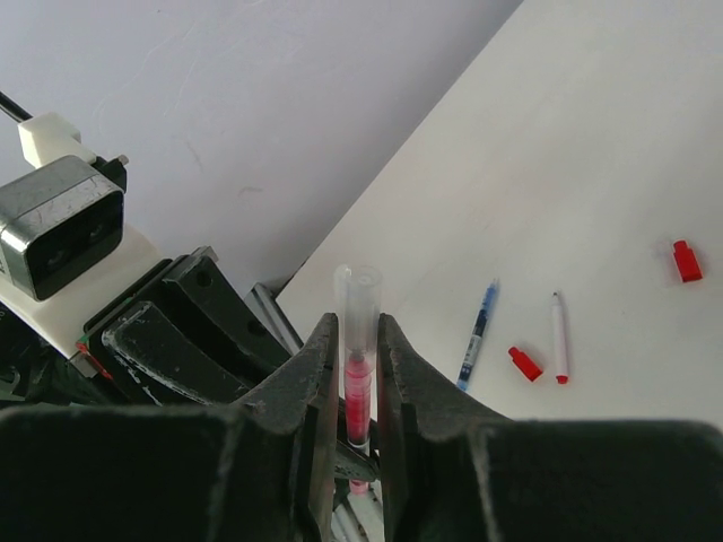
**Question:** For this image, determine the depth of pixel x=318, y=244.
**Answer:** 785 millimetres

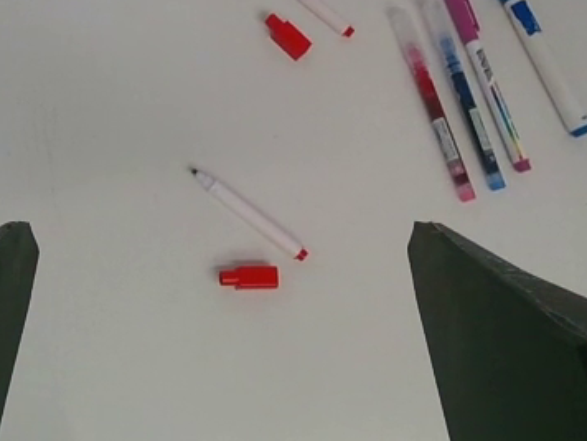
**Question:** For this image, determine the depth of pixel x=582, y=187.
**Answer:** 479 millimetres

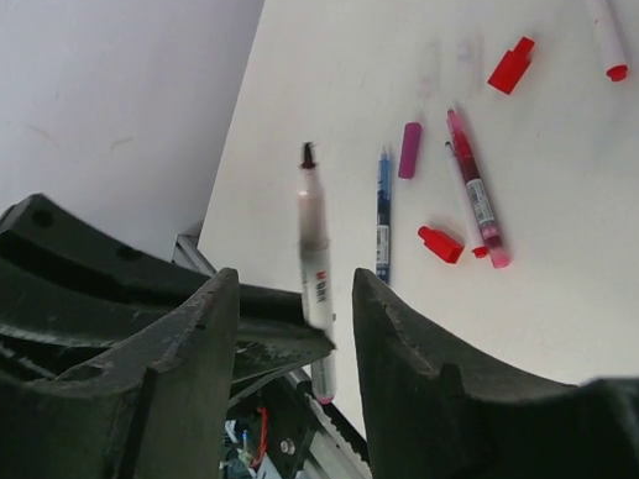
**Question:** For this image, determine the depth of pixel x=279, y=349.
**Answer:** 174 millimetres

